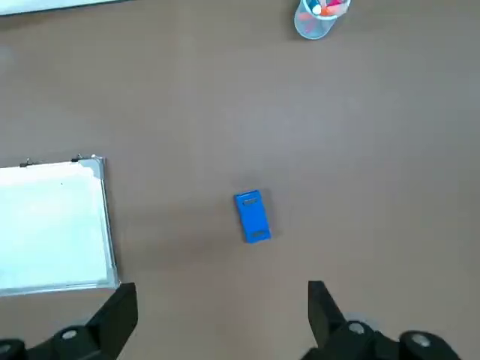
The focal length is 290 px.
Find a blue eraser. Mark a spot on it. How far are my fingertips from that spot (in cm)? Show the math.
Where the fingertips would meet: at (225, 283), depth ≈ 15.6 cm
Blue eraser: at (249, 202), depth ≈ 62.3 cm
Ahead = object depth - fingertip depth = 62.3 - 15.6 = 46.7 cm
Right of the fingertips ≈ 2.6 cm
Down from the fingertips ≈ -0.8 cm
Distance = √(ahead² + right² + down²) = √(46.7² + 2.6² + (-0.8)²) = 46.8 cm
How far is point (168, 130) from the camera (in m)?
0.64
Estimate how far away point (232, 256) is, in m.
0.66
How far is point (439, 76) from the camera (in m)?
0.62
